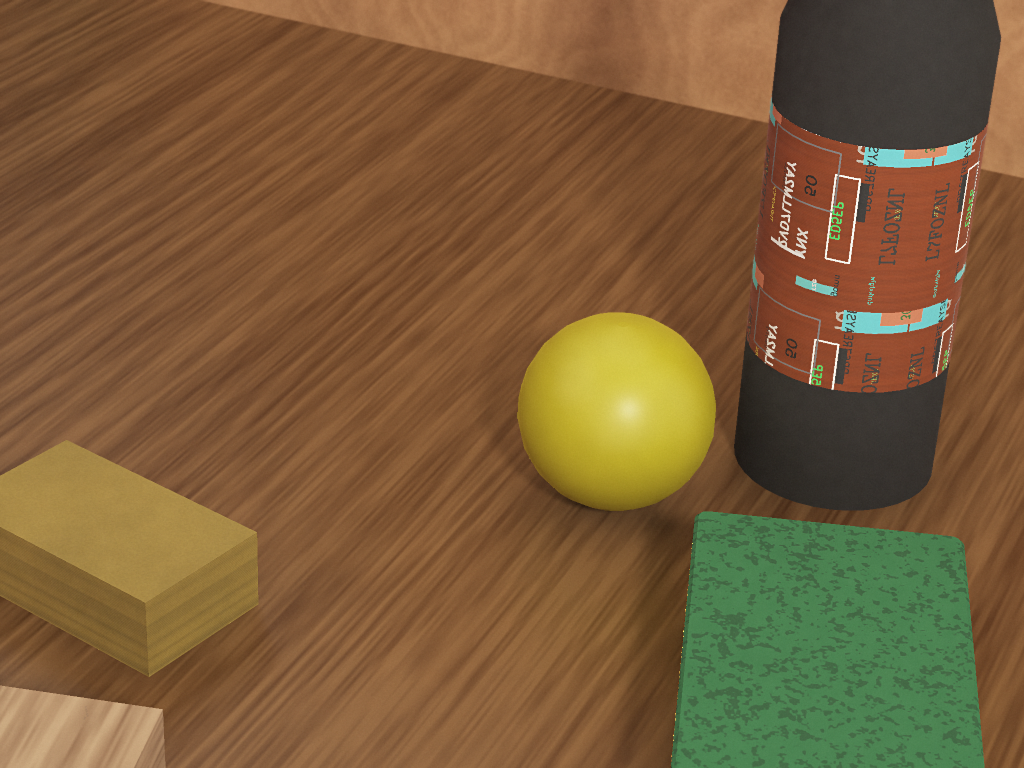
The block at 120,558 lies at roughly fifty-eight centimetres from the camera.
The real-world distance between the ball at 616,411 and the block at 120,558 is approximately fourteen centimetres.
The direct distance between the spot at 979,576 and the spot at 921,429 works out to five centimetres.
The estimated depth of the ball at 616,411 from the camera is sixty-two centimetres.
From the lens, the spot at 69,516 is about sixty centimetres away.
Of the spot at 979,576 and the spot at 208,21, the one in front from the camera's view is the spot at 979,576.
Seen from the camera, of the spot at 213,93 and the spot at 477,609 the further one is the spot at 213,93.
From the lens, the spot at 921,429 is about sixty-five centimetres away.
